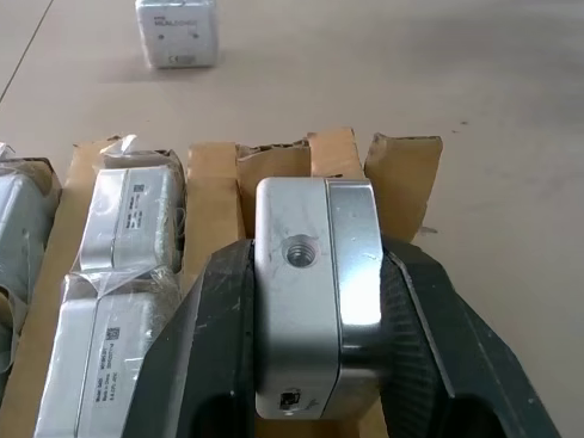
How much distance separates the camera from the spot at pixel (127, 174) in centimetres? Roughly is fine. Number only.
14

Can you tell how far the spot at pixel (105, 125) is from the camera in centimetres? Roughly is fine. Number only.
23

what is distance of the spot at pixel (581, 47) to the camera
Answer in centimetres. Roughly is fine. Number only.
28

